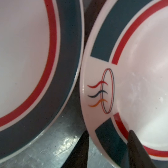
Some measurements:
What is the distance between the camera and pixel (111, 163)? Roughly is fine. 3 in.
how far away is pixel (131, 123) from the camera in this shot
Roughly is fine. 4 in.
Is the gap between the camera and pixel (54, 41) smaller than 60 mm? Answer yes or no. No.
